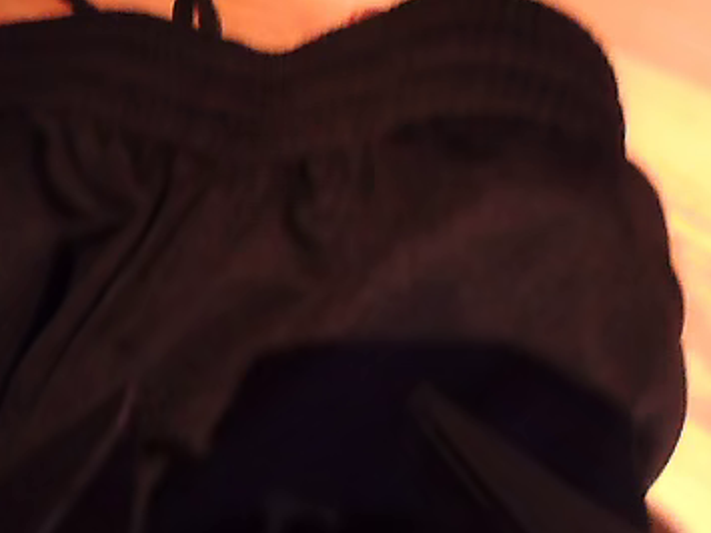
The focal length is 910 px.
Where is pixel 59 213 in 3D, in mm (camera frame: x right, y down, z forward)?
(-95, -17, 285)

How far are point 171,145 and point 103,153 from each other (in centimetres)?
2.3

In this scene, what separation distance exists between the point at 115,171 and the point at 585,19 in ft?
0.538

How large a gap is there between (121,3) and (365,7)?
0.312ft

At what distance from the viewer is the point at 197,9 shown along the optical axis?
1.098 ft

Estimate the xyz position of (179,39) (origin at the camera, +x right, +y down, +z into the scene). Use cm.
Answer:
(-6.1, -7.9, 30.7)

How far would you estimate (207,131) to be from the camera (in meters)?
0.291

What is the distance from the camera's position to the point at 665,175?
288 mm

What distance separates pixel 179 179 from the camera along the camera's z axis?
28.5 cm

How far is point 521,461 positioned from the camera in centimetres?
10.9

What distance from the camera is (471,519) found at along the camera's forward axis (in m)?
0.106

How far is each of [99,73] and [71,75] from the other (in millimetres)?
11

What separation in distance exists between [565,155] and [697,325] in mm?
61

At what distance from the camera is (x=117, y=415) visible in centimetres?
11.7

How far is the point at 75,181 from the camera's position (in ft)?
0.936

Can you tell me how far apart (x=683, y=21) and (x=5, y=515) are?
27.8 centimetres

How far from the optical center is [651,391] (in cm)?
25.4

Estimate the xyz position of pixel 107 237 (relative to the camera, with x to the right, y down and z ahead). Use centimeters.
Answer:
(-7.9, -0.9, 28.4)
